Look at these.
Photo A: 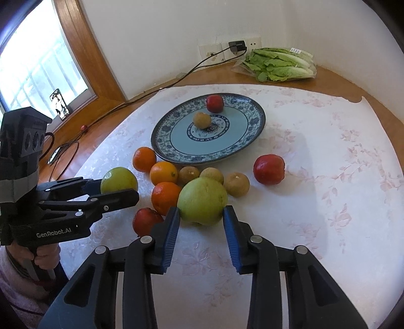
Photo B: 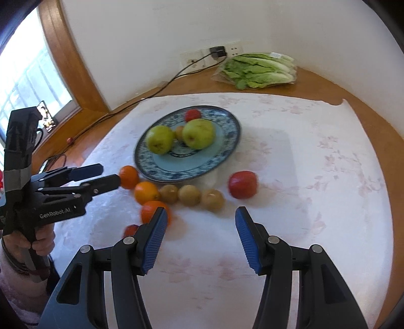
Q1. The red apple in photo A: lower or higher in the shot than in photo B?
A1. higher

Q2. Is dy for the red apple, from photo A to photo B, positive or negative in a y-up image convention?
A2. negative

